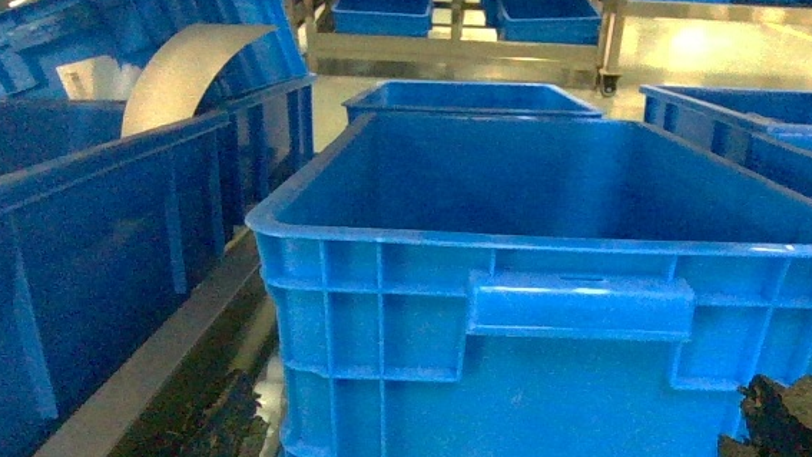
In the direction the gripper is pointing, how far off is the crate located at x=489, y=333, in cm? Roughly 13.7 centimeters
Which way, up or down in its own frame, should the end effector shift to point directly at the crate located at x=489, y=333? Down
